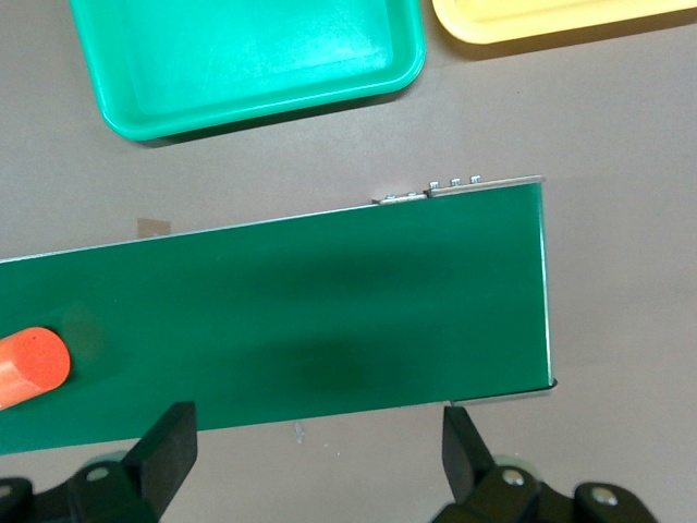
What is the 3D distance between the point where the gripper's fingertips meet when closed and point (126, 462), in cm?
7.1

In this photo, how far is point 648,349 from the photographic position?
0.37 metres

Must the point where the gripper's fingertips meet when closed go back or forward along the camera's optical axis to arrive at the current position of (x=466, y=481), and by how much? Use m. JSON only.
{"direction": "back", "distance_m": 0.045}

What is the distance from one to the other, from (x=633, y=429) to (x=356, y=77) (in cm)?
39.8

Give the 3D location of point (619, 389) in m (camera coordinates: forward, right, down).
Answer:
(0.379, 0.243, 0.115)

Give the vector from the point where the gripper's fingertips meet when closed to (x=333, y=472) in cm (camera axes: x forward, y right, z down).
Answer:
(23.6, -0.6, 14.0)

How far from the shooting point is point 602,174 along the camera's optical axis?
345 mm

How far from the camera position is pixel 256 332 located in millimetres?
300

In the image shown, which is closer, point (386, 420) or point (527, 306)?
point (527, 306)

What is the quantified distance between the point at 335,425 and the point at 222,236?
0.21 m

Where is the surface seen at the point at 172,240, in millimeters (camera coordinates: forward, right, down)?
(290, -123, -16)

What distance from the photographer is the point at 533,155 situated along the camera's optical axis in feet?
1.13

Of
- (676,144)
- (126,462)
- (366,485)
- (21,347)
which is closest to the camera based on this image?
(126,462)

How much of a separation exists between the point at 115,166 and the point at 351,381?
264 mm

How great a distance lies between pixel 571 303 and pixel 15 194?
0.49 meters

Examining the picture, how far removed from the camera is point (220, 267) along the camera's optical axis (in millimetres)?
293

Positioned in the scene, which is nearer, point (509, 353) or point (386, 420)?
point (509, 353)

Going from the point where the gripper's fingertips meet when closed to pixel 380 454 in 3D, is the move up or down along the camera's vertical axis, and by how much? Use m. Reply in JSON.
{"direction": "down", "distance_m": 0.121}

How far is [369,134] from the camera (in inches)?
13.52

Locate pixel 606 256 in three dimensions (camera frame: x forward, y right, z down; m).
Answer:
(0.357, 0.218, -0.006)

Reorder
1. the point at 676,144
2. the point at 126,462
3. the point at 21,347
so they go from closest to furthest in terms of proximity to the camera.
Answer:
1. the point at 126,462
2. the point at 21,347
3. the point at 676,144

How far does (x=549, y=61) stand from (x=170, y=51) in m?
0.30

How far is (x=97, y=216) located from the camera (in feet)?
1.18

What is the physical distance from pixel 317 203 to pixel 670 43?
0.993 ft

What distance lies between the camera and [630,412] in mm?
382

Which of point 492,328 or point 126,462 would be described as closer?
point 126,462

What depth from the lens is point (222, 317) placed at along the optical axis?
29.9cm
